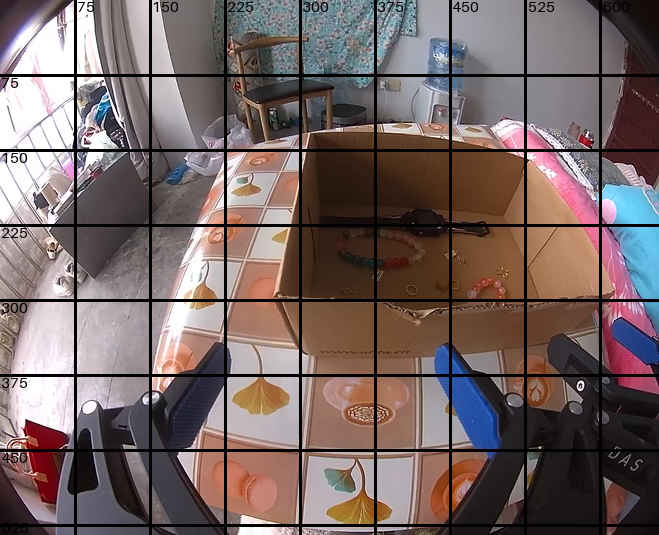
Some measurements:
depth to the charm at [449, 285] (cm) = 26.2
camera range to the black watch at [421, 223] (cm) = 29.9
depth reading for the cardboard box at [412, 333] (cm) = 16.7
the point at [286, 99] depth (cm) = 95.4
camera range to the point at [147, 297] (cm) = 82.7
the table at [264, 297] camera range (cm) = 26.8
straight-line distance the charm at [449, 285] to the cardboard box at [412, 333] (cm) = 12.6
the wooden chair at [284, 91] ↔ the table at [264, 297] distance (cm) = 117.5
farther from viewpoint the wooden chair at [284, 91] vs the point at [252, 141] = point at [252, 141]
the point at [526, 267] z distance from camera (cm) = 27.3
